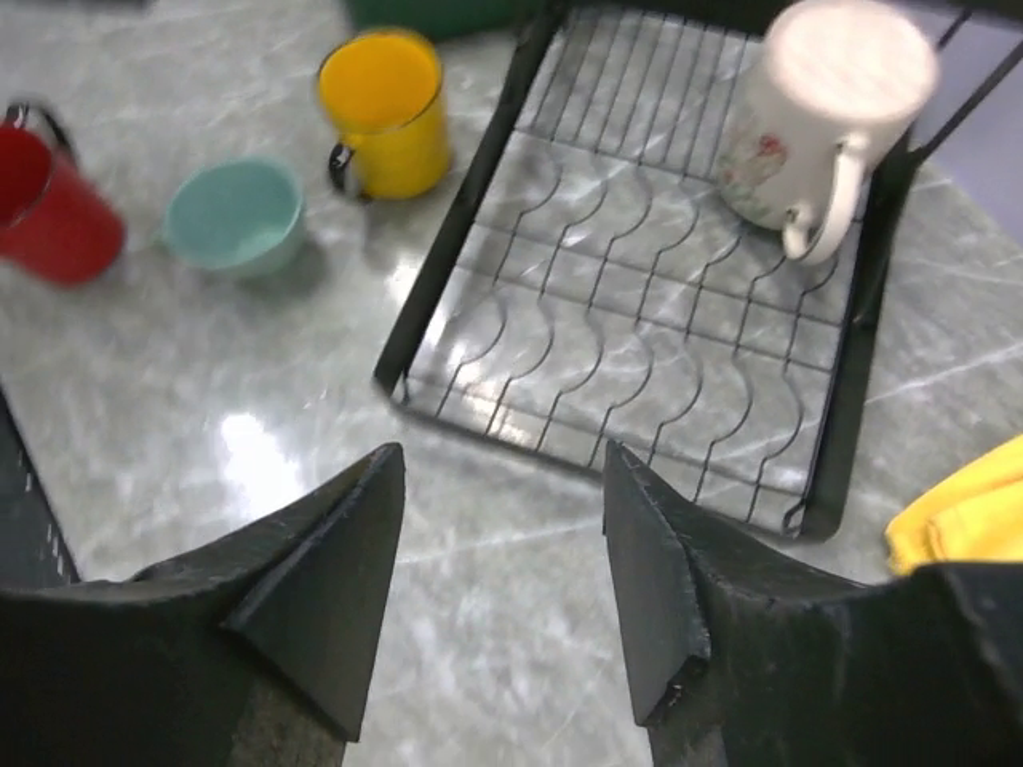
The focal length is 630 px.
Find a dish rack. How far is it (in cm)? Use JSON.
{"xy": [592, 304], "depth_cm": 46.7}
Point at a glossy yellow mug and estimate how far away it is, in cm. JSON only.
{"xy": [381, 80], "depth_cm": 46.8}
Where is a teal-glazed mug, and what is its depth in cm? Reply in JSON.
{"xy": [232, 222], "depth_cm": 47.3}
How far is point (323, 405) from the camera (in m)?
0.45
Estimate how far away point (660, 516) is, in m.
0.10
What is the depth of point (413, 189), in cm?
48.9
